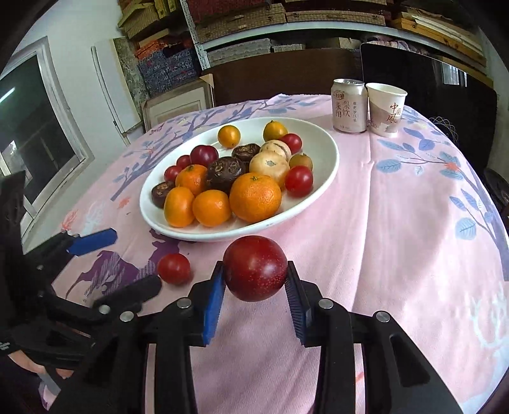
Input: If this photo were printed and then turned round through a half circle, which side would the paper cup be on, left or right?
Output: left
Input: If the paper cup and the dark red plum were lined up directly in front of the lens without changing how far each is from it, which would be at least partly hidden, the paper cup or the dark red plum?
Output: the paper cup
Input: To close the gap between the paper cup and the dark red plum by moving only the paper cup, which way should the arm slide it in the image, left or right?
Output: left
Input: At a constant speed, which of the paper cup or the dark red plum would the camera reach sooner if heading straight for it?
Output: the dark red plum
Input: Sweeping your gaze up the frame from its lower edge, which would you notice first, the paper cup or the dark red plum?
Output: the dark red plum
